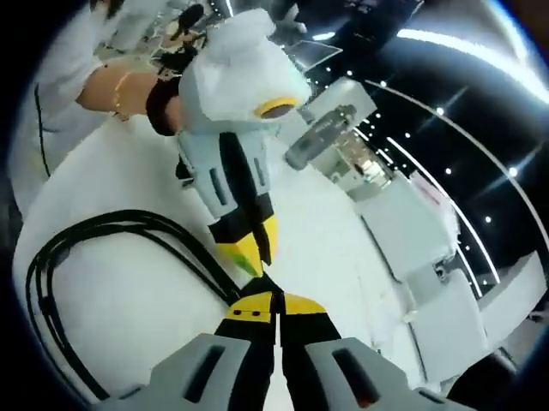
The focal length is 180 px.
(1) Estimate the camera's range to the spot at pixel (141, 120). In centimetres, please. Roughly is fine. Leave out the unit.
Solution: 17
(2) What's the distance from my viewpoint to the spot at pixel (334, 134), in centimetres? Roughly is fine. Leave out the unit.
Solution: 43
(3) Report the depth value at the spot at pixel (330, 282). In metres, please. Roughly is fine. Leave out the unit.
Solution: 0.26
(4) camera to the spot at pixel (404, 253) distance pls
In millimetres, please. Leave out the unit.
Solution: 559
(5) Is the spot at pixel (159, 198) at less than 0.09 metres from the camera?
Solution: no
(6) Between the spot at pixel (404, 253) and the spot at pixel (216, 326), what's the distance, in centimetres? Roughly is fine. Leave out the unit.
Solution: 68
